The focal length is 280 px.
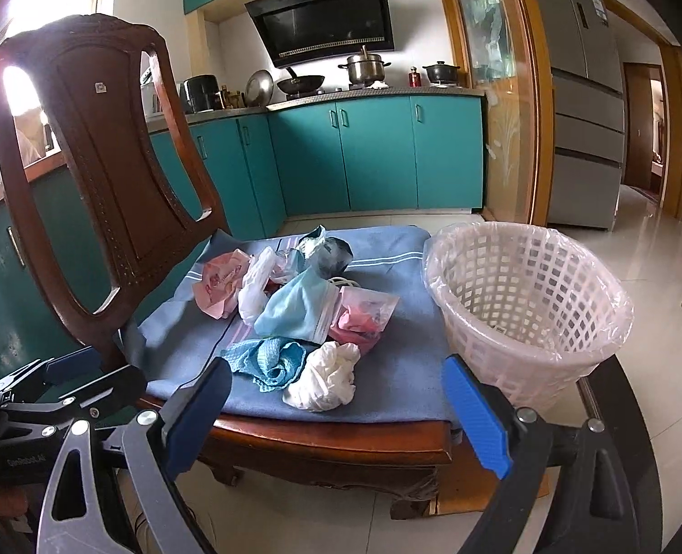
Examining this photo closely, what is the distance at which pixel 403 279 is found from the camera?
1.214 feet

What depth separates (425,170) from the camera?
149.5 cm

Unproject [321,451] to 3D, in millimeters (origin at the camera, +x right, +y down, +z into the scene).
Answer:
(-16, 146, 201)

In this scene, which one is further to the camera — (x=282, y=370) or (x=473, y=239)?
(x=473, y=239)

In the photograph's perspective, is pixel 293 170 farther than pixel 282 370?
Yes

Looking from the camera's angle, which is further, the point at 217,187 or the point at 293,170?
the point at 293,170

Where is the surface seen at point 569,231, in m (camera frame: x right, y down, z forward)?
(1.405, -0.286, 1.277)

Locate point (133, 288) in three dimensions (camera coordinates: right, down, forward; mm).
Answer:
(-293, 15, 315)

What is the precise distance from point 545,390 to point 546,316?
211 millimetres

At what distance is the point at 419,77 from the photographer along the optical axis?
151.3 cm

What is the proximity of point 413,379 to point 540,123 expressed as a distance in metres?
1.058

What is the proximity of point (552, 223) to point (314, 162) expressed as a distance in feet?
4.976

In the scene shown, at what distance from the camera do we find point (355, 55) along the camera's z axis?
134.8 centimetres

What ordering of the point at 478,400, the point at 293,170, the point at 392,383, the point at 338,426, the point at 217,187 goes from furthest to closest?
the point at 293,170 → the point at 217,187 → the point at 392,383 → the point at 338,426 → the point at 478,400

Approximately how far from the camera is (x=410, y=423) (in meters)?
0.205

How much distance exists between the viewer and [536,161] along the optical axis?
80.0 centimetres

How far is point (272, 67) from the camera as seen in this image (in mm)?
1593

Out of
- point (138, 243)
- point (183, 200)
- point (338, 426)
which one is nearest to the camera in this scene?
point (338, 426)

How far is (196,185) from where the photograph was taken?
0.495 m

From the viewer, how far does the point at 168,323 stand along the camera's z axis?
1.221 feet

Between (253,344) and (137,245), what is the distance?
0.241 m

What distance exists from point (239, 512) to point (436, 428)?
1.814ft

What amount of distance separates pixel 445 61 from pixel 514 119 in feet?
3.213
